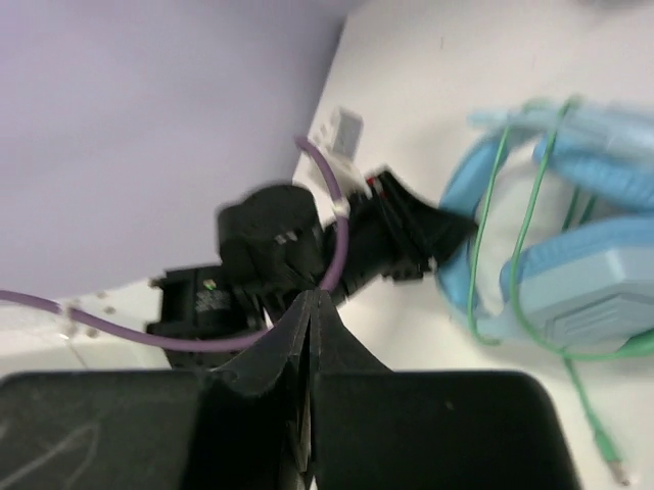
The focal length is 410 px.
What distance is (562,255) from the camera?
0.23 m

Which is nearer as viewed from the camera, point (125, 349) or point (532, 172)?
point (125, 349)

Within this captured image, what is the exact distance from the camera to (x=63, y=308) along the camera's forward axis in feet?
0.99

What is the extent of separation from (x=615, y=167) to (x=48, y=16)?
771 mm

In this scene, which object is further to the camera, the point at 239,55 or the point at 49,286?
the point at 239,55

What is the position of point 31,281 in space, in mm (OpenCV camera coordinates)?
(-468, 52, 627)

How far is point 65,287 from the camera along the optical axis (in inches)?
25.68

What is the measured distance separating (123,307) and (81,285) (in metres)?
0.44

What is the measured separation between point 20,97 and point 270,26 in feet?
1.48

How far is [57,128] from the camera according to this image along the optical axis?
0.63 m

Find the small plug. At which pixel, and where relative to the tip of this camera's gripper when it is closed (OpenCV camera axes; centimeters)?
(616,473), offset (19.1, 12.7, 11.0)

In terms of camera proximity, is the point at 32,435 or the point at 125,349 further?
the point at 125,349

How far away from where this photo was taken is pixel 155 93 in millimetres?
698

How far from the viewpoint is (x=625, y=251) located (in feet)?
0.69

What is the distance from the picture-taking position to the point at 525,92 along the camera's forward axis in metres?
0.41

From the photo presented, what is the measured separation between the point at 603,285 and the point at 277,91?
2.405 feet

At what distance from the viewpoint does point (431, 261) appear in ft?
1.13

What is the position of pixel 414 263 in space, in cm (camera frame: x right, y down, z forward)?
(7.0, 1.3, 33.2)

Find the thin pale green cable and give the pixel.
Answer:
(526, 219)
